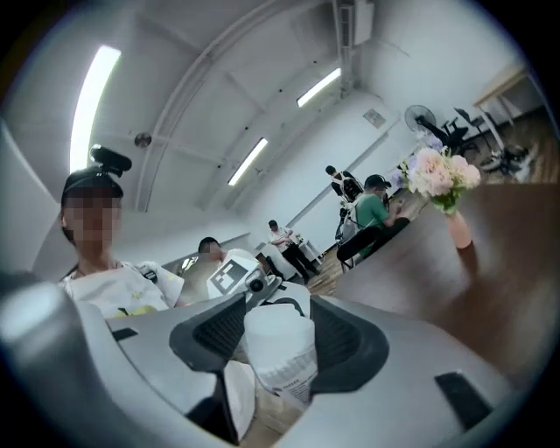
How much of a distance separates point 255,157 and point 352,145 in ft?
8.09

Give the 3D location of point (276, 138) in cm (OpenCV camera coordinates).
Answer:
(-10.5, -226.5, 296.1)

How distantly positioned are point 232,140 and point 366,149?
3116mm

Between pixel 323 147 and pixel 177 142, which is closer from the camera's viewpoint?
pixel 177 142

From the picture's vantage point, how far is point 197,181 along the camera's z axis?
8.276ft

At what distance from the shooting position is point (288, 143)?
120.99 inches

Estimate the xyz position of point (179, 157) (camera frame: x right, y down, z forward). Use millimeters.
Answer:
(-1718, -1211, 1790)

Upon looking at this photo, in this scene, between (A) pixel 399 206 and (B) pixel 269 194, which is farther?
(B) pixel 269 194

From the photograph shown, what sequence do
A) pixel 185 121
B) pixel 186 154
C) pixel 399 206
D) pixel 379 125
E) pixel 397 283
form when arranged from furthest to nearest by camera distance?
pixel 379 125 > pixel 186 154 > pixel 185 121 > pixel 399 206 > pixel 397 283

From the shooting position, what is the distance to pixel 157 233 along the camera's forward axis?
194.4cm

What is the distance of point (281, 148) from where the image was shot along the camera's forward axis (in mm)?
3078

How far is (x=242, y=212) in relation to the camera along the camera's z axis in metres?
4.15

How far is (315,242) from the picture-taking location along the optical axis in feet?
11.90

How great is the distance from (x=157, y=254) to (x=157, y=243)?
0.21 metres

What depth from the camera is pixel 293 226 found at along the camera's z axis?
3736 millimetres

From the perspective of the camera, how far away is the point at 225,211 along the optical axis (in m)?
3.77

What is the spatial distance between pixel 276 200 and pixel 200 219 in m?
2.06
